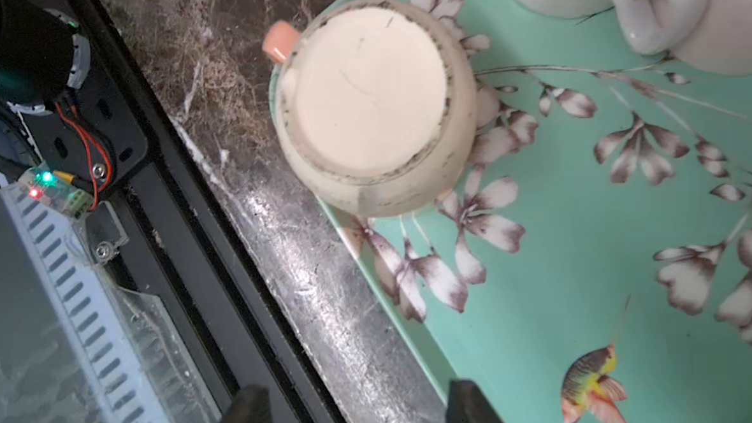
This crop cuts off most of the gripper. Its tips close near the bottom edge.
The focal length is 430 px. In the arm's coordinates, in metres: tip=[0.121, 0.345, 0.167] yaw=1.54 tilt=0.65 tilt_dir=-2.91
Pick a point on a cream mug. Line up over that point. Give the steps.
Cream mug: pixel (375, 90)
Spot straight below the gripper: (410, 306)
Error right in the image ≈ -0.007 m
Error up in the image ≈ 0.088 m
Image right, in the arm's axes = (cos(yaw), sin(yaw)) = (cos(1.54), sin(1.54)) = (0.031, 1.000)
Image up, in the arm's axes = (-sin(yaw), cos(yaw)) = (-1.000, 0.031)
Move = error right × image right + error up × image up = -0.007 × (0.031, 1.000) + 0.088 × (-1.000, 0.031) = (-0.088, -0.004) m
Target = tip + move = (0.121, 0.345) + (-0.088, -0.004) = (0.033, 0.341) m
Length of the move = √((-0.088)² + (-0.004)²) = 0.088 m
Already lined up (within 0.02 m)? 0.088 ≥ 0.02, so no
